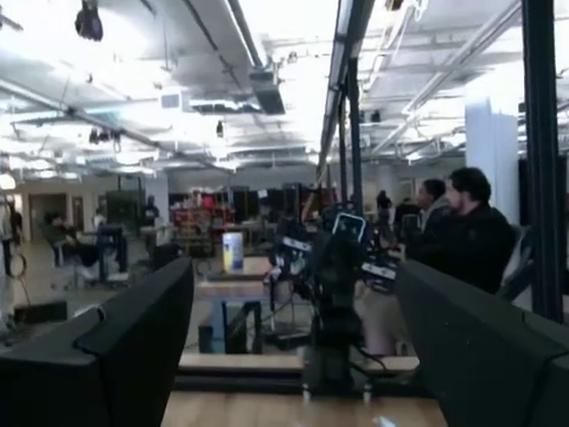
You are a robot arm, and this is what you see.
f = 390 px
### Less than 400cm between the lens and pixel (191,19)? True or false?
True.

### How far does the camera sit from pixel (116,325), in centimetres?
6.6cm.

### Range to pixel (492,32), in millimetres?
3480mm.

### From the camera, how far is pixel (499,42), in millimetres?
3704mm.

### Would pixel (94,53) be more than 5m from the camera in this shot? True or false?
False.

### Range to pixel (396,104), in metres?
4.724m.

